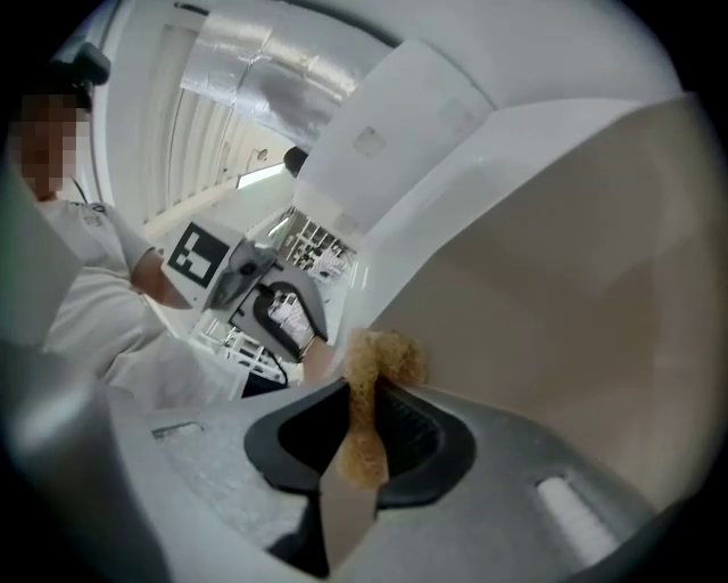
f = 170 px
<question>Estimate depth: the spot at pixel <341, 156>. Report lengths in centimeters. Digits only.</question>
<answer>33.2</answer>
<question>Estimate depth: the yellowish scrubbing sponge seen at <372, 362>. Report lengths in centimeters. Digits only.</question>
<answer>10.4</answer>
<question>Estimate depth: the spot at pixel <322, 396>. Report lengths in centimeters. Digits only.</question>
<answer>7.8</answer>
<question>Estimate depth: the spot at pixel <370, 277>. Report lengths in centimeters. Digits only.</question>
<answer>25.8</answer>
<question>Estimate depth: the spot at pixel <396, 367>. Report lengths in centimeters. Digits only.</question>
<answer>10.8</answer>
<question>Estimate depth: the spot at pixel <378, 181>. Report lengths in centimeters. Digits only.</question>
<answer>35.5</answer>
